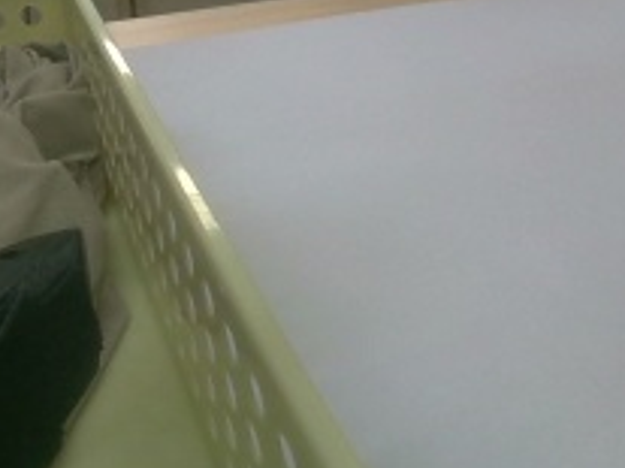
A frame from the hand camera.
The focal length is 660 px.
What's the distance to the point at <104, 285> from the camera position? 24.3 centimeters
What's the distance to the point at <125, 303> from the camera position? 24.2 centimeters
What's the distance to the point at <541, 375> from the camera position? 23.1 centimeters
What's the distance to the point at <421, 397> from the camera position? 22.2 centimeters
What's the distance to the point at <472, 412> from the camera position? 21.8 centimeters
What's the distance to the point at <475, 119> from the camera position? 37.1 centimeters
